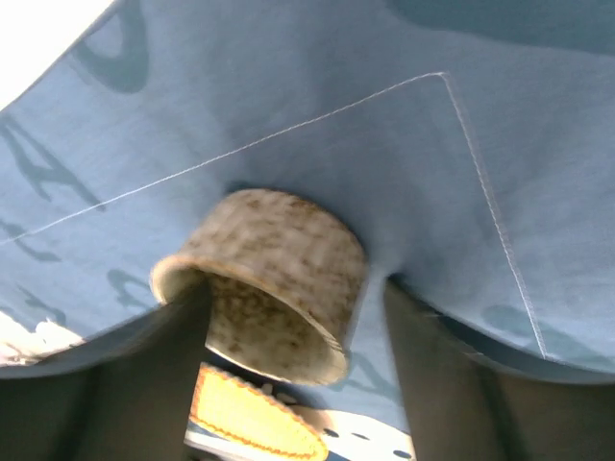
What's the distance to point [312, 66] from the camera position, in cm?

9.4 cm.

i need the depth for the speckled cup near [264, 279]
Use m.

0.103 m.

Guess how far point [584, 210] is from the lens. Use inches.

3.7 in.

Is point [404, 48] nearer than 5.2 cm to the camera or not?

Nope.

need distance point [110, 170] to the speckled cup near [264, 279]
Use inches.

3.8 in.

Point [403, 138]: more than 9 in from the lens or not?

Nope.

